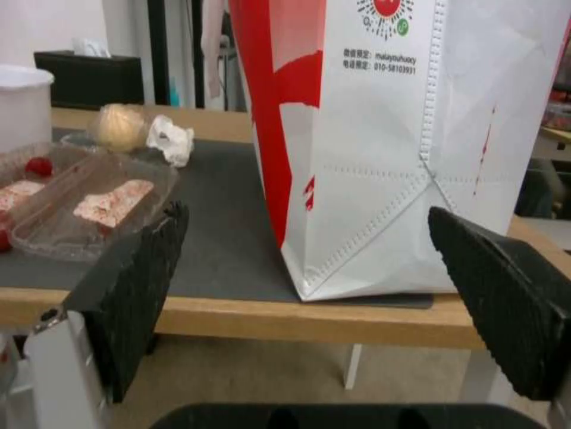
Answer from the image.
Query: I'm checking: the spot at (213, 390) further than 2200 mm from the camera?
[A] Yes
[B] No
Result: B
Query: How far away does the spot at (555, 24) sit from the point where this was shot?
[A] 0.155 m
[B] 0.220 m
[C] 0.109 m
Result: B
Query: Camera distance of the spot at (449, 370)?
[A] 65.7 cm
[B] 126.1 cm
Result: B
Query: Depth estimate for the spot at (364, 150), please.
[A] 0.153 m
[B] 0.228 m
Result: B
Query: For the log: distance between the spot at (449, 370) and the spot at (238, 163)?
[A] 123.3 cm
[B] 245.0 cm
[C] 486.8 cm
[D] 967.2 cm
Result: A
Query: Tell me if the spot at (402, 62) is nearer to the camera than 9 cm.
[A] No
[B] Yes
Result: A
